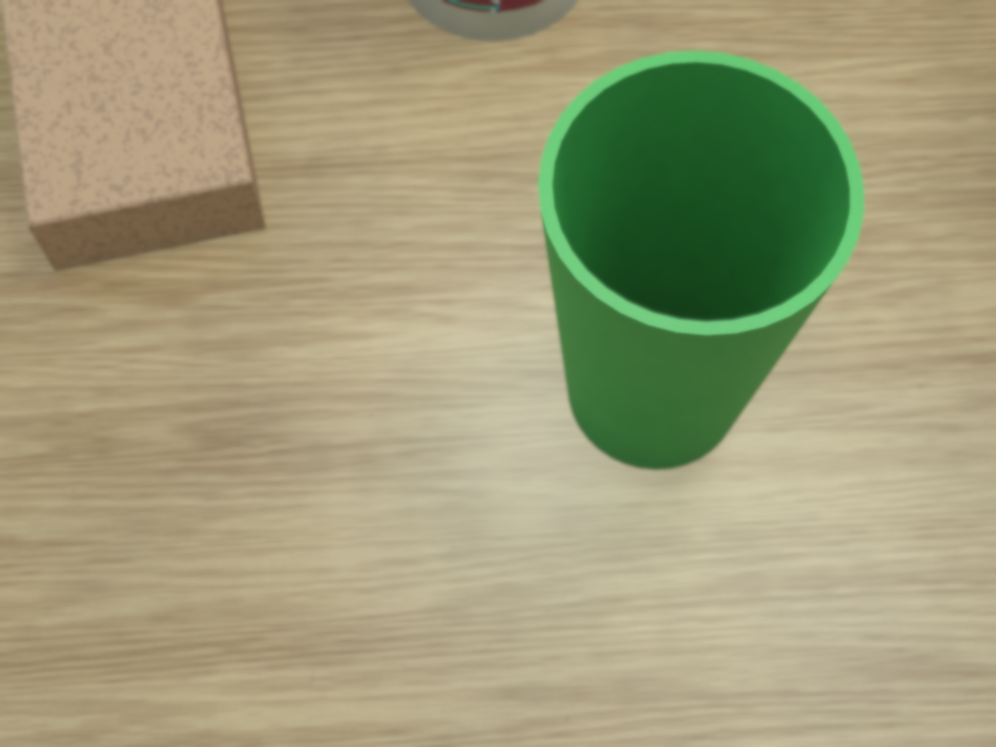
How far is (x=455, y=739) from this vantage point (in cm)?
38.9

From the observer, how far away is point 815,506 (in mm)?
413

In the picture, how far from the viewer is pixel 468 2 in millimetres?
456

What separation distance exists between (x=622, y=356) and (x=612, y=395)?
0.104 feet

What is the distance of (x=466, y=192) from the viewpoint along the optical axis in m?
0.452

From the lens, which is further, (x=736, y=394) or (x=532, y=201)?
(x=532, y=201)

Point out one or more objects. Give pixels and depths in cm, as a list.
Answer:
- cup [689, 238]: 39.6 cm

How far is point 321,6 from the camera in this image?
479 mm

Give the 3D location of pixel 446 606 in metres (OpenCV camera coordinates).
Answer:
(-0.014, 0.062, 0.403)

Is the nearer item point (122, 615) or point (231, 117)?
point (122, 615)

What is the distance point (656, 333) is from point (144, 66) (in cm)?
19.9

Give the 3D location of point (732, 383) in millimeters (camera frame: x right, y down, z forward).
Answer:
(54, 2, 347)

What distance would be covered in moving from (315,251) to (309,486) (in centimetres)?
7.3

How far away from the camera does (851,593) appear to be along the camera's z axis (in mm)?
403

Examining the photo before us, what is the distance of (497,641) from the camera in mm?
399

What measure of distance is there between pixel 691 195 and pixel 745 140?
0.029 meters

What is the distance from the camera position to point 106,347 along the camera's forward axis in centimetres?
43.3

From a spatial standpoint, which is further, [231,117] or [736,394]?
[231,117]
